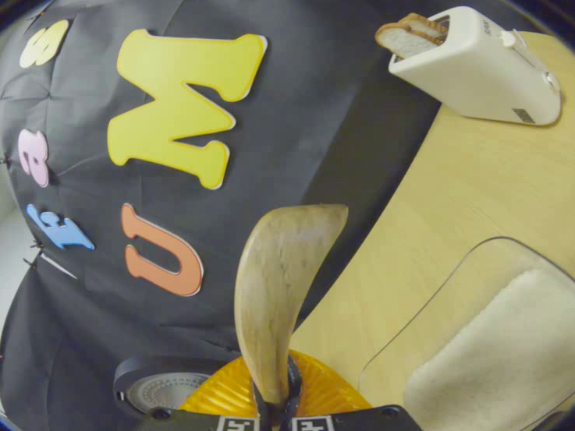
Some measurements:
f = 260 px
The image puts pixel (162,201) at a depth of 20.9 inches.
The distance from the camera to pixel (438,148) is 16.1 inches.
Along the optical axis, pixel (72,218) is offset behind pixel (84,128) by 6.6 inches.
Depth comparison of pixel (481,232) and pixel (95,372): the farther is pixel (95,372).
